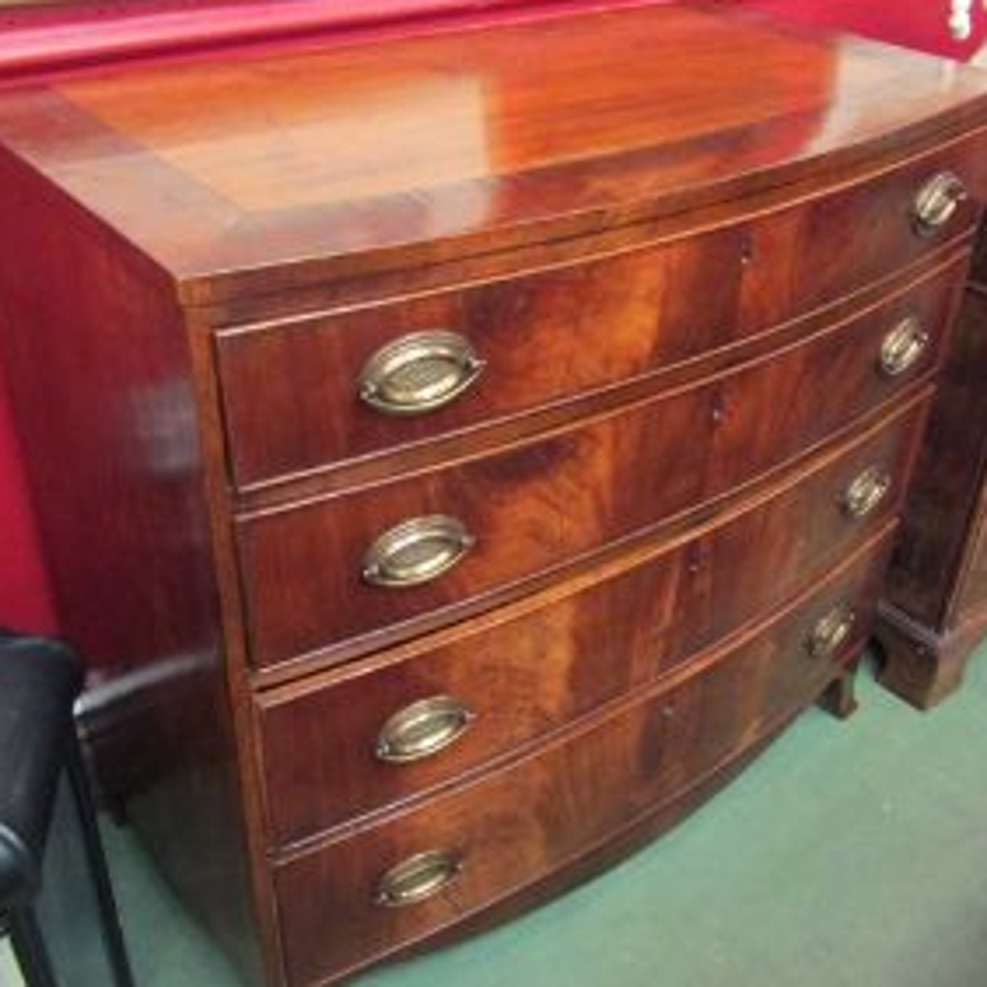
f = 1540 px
the top drawer at (568, 320) camera range = 1.47 meters
